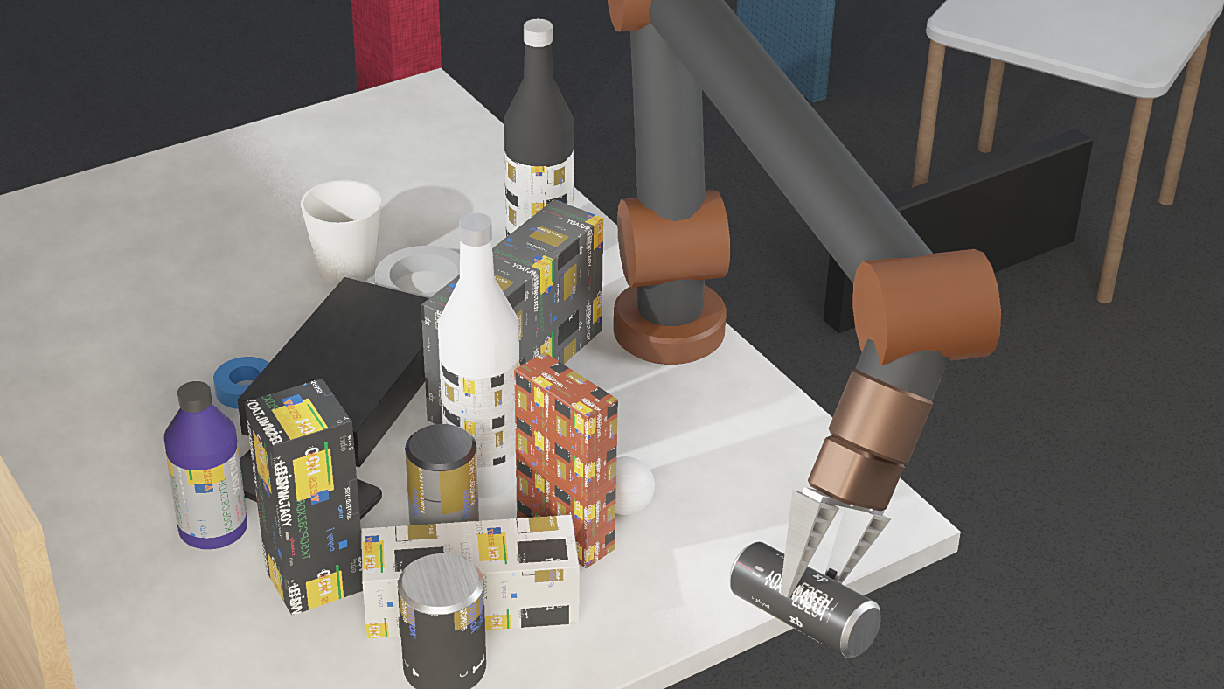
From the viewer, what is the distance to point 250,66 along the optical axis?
433.7 centimetres

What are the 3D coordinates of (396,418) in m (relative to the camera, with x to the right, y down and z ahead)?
(-0.222, 0.076, 2.070)

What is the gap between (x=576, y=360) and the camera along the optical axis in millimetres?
2155

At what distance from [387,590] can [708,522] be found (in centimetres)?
34.0

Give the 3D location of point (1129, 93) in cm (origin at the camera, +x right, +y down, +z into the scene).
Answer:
(88.3, -42.9, 343.4)

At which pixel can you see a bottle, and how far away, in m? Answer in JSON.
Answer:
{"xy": [481, 358], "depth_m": 1.872}

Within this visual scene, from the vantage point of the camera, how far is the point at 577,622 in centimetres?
184.0

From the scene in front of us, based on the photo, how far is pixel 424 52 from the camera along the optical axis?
3.23 m

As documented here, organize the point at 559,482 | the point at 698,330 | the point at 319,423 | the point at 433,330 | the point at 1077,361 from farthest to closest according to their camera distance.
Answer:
the point at 1077,361
the point at 698,330
the point at 433,330
the point at 559,482
the point at 319,423

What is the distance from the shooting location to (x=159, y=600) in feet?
6.10

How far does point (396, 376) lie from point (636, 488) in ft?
0.96

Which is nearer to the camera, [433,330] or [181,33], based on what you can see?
[433,330]

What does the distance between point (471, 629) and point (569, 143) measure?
658mm

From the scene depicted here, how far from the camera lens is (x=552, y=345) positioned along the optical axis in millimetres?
2109

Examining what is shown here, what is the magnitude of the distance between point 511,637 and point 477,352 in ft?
0.87

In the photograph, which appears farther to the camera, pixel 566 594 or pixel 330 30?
pixel 330 30

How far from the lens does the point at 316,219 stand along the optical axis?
219.7 centimetres

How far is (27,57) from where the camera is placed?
435.2cm
